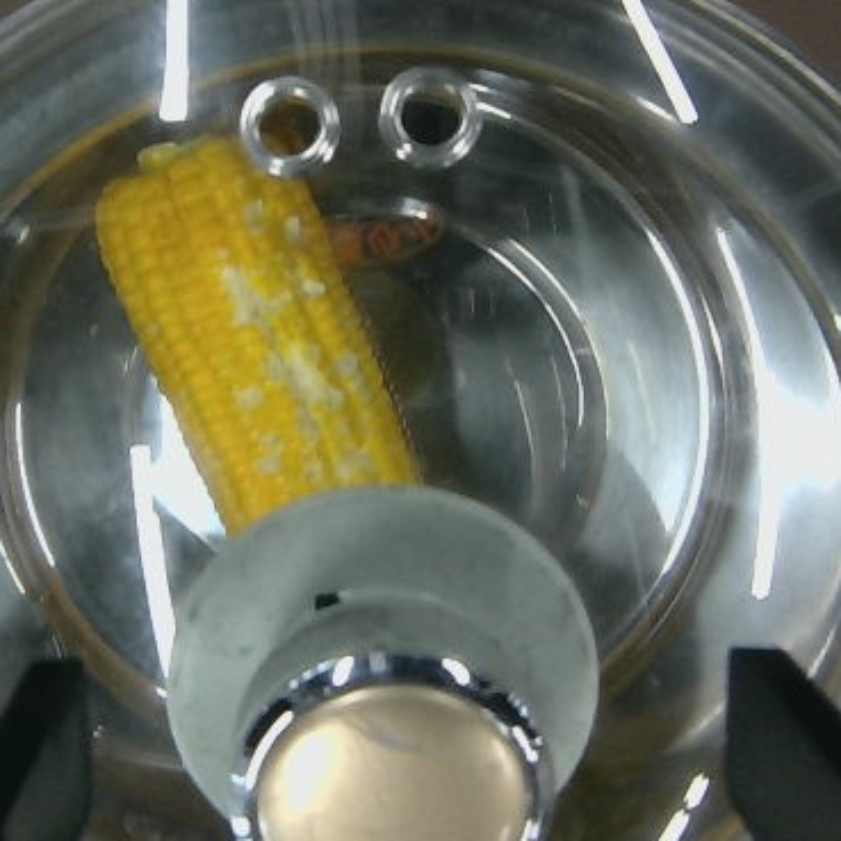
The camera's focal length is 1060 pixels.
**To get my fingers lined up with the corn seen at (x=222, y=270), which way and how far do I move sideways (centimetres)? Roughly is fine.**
left by 3

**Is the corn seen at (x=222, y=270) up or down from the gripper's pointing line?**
up

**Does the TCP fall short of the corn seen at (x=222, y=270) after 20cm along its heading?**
No.

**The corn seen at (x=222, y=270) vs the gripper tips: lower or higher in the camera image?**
Higher.

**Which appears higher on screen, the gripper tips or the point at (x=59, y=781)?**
The gripper tips.

